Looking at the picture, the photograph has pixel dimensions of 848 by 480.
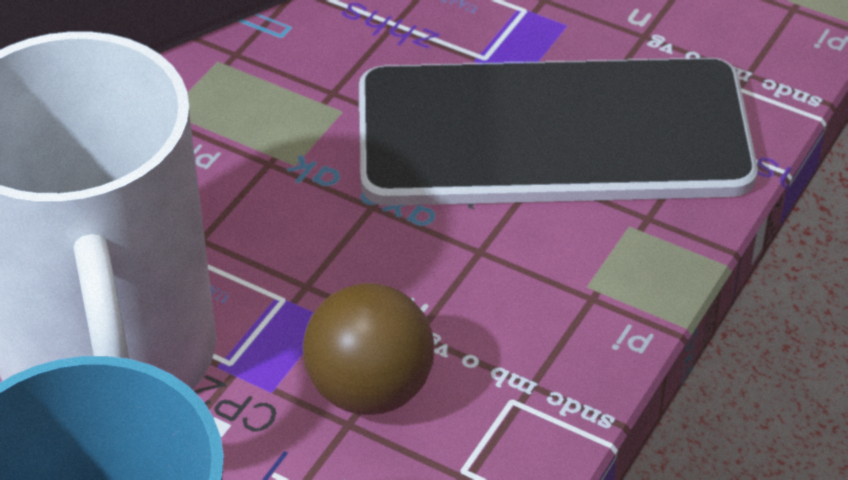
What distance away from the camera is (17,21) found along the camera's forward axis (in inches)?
28.47

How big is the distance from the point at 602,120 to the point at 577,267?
6.8cm

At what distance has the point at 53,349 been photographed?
0.628 metres

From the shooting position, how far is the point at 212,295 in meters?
0.696

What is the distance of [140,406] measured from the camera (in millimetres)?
540

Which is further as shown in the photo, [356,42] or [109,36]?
[356,42]

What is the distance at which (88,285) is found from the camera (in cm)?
57.7

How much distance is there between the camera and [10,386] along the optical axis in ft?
1.730

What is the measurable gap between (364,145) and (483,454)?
142 mm

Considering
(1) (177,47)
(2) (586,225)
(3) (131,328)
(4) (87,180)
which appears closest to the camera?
(3) (131,328)

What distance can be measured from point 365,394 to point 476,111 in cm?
15.3

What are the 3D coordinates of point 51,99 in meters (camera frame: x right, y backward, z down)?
(-0.119, -0.643, -0.045)

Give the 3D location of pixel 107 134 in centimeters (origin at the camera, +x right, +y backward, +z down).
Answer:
(-10.4, -65.6, -3.5)

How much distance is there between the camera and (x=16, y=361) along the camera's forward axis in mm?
643

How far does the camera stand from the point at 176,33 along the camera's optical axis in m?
0.776

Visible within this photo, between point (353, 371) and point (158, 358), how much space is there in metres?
0.064

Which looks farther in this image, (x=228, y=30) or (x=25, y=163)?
(x=228, y=30)
